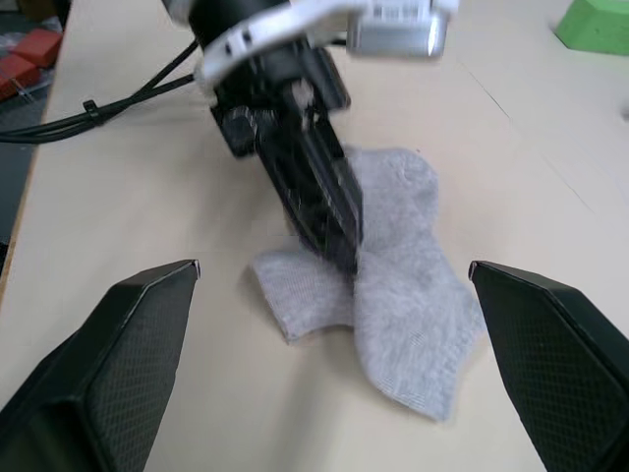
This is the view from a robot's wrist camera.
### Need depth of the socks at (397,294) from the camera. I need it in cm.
18.7cm.

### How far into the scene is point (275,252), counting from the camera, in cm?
About 20.5cm from the camera.

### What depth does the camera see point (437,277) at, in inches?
Approximately 7.7in.

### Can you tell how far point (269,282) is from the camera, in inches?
The camera is 7.6in from point (269,282).

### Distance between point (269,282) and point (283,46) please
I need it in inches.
4.3in

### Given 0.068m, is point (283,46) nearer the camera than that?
no

